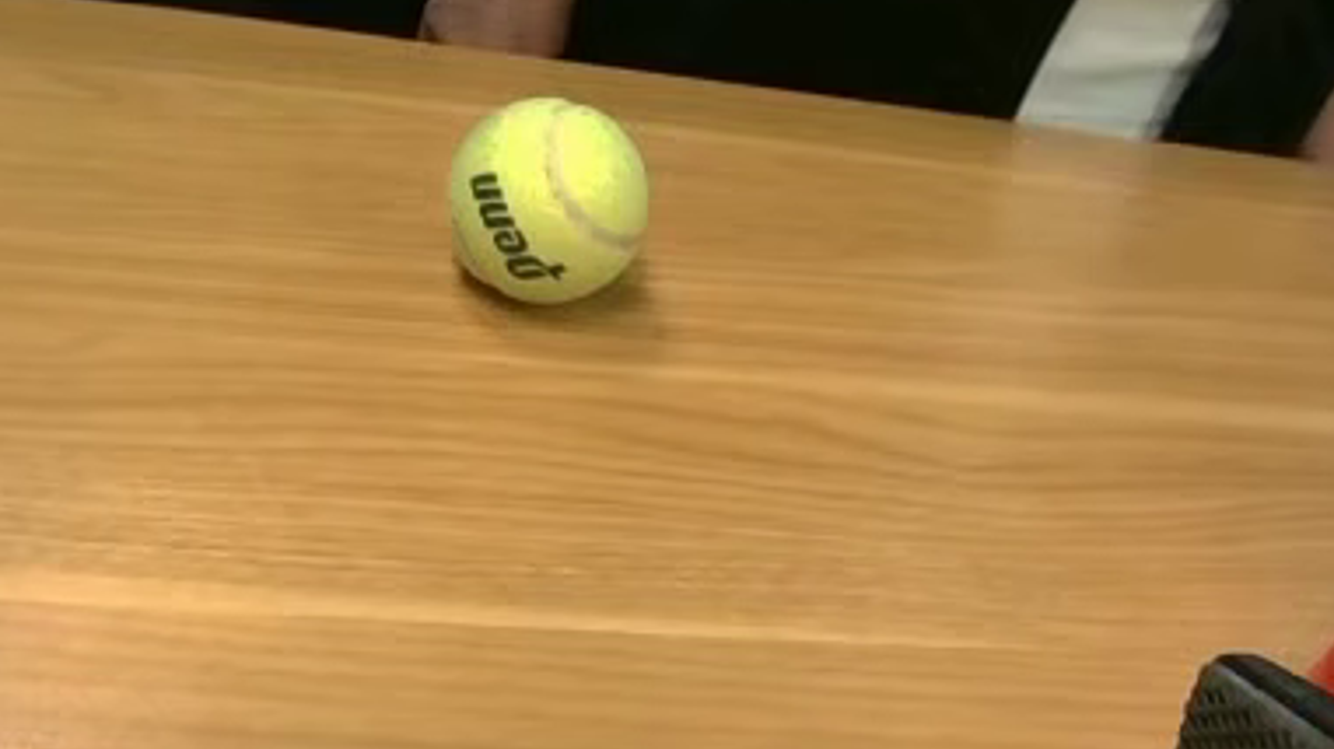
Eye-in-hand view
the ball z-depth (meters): 0.409
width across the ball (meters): 0.060
